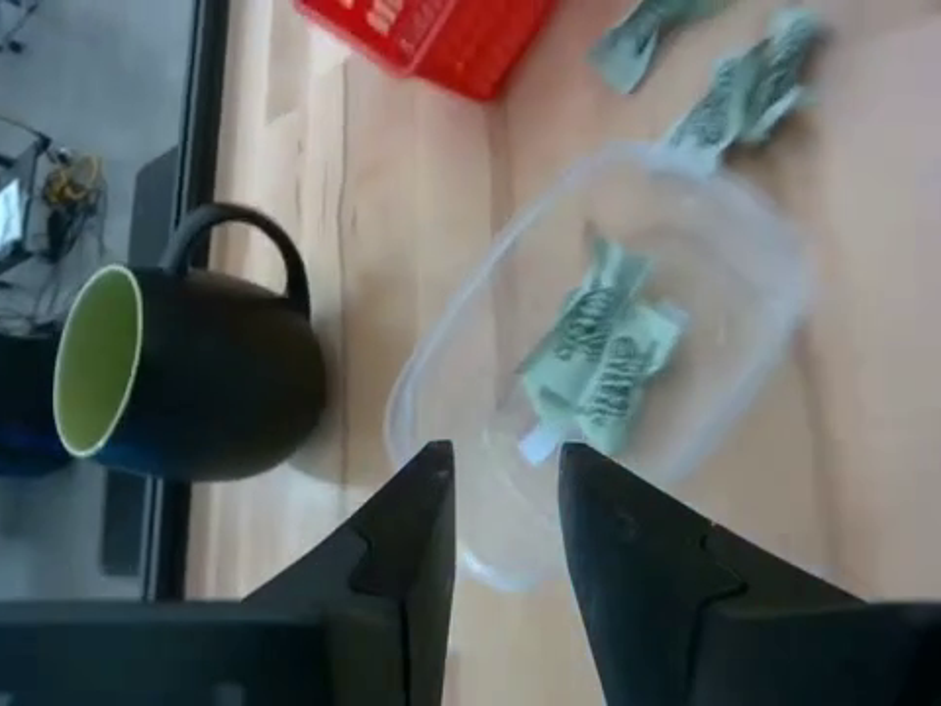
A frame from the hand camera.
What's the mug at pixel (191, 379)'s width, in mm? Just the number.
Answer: 119
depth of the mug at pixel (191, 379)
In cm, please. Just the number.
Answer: 26.2
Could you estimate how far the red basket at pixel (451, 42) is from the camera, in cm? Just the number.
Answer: 26.0
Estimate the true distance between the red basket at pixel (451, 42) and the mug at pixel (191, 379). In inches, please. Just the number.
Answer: 6.9
